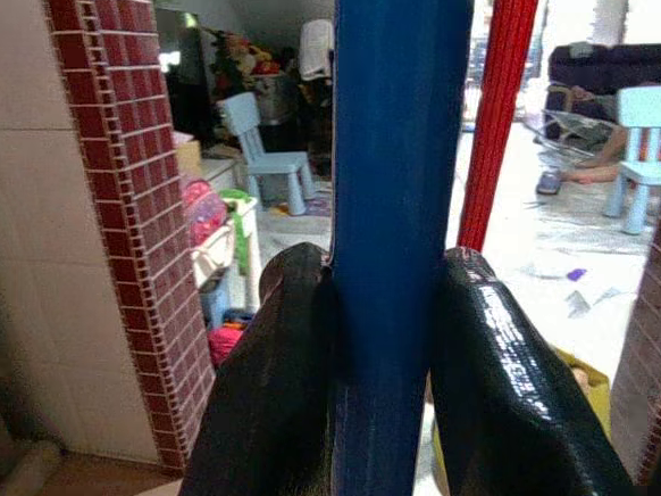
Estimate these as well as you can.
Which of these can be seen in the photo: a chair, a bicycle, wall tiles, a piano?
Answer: A chair and wall tiles
Where along the depth axis is point (77, 411), counting from the camera in inches?
Answer: 39.9
How far off is point (433, 370) from whoever took this picture in inches?
Answer: 3.4
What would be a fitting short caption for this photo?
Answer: Gripper holding a blue pole
Which is at less depth: point (485, 299) or point (657, 430)?
Answer: point (485, 299)
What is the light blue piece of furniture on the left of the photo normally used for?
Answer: It is normally used for sitting on.
What is the distance between the camera and the blue broom handle at (394, 203) in inches?
Answer: 2.9
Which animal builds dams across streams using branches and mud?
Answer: The beaver
